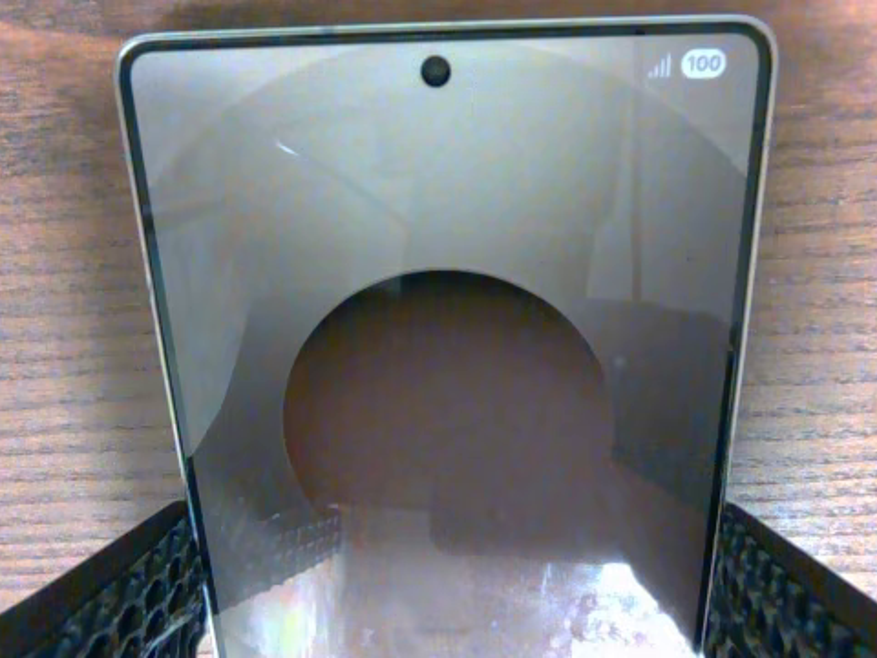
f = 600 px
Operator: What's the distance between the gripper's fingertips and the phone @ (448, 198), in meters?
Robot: 0.055m
